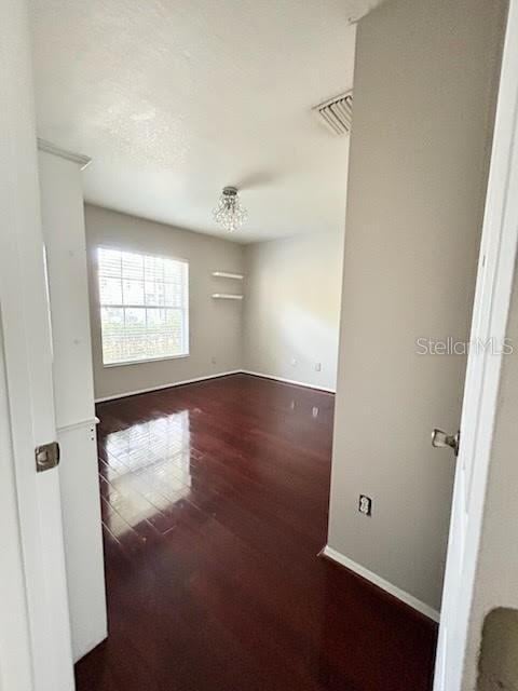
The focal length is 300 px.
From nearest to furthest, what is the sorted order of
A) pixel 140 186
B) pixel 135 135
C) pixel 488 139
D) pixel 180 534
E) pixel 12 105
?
pixel 12 105 → pixel 488 139 → pixel 180 534 → pixel 135 135 → pixel 140 186

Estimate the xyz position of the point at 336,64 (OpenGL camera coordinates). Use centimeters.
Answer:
(39, 144, -151)

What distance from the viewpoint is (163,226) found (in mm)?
4496

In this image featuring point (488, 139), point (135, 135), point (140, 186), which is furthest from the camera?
point (140, 186)

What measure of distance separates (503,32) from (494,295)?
3.61 ft

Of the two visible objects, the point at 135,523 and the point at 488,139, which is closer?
the point at 488,139

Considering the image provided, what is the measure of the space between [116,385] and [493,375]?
4.47 m

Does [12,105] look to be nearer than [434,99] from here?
Yes

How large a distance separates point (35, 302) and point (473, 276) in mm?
1344

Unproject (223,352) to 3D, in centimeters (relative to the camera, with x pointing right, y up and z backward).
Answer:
(-68, -14, -568)

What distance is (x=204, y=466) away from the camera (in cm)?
243

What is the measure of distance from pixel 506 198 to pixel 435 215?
91 cm

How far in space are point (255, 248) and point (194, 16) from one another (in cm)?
441

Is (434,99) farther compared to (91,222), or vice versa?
(91,222)

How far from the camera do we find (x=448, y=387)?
1.16 metres

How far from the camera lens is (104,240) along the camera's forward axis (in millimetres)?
3865

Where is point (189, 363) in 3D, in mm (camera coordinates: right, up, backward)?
(-1194, -305, -5062)

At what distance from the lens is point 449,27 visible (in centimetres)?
107

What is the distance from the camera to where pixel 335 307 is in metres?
4.66

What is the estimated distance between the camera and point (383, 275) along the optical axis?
129 cm

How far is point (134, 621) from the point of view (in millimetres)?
1229

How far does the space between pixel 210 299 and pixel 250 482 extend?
3.69 metres

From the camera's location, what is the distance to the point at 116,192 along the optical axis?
330 cm
